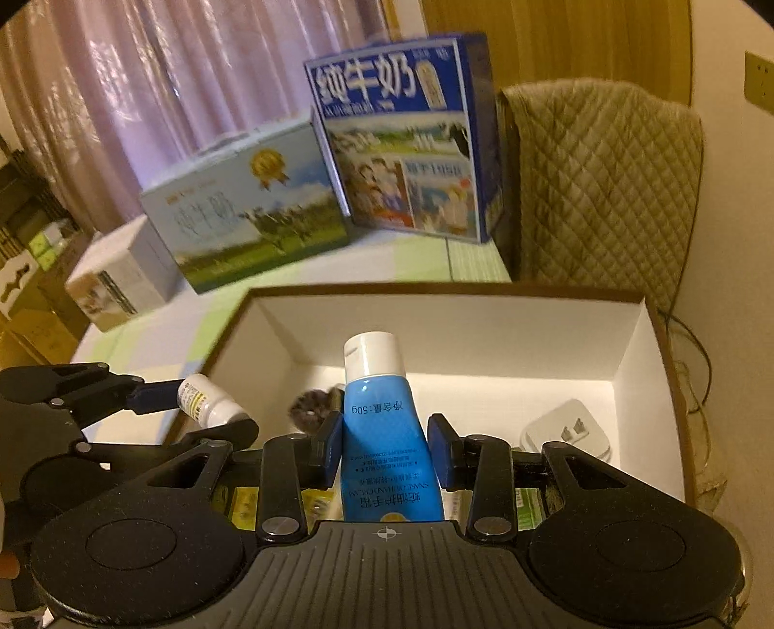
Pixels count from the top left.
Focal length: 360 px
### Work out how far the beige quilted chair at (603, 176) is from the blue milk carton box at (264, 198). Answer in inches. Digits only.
20.8

